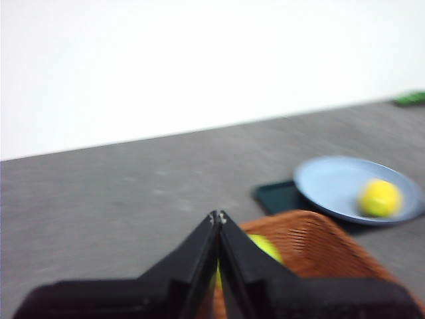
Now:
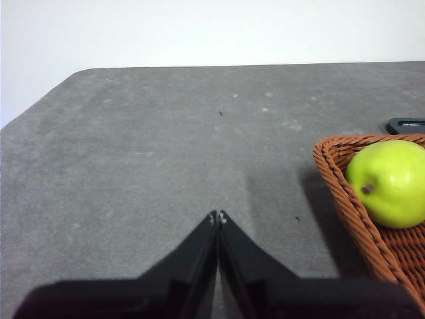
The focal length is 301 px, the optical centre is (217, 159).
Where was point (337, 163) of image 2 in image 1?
hidden
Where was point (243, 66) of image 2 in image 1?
[135, 142]
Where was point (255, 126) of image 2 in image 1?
[149, 213]
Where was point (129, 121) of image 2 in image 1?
[24, 232]
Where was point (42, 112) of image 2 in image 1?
out of view
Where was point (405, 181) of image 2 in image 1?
hidden
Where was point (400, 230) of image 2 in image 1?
hidden
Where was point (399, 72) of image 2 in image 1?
[263, 132]
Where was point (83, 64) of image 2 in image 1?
out of view
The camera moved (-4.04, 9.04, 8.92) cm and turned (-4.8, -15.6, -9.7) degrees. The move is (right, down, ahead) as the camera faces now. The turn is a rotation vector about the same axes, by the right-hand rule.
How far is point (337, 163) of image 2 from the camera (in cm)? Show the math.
Same point in image 1: hidden, so can't triangulate
Depth ≈ 29.2 cm
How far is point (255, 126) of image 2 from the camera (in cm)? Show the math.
Same point in image 1: (149, 213)
Lens distortion: small
Without the rotation = (149, 213) rotated by (4.8, 15.6, 9.7) degrees = (226, 181)
Parallax in y = 181 - 126 = 55 px
Pixels from centre = 181 - 159 = 22 px
Depth = (focal length × move down - pixels from centre × move ahead) / parallax = (301 × 9.04 - 22 × 8.92) / 55 = (2721.04 - 196.24) / 55 = 2524.8 / 55 = 45.9 cm
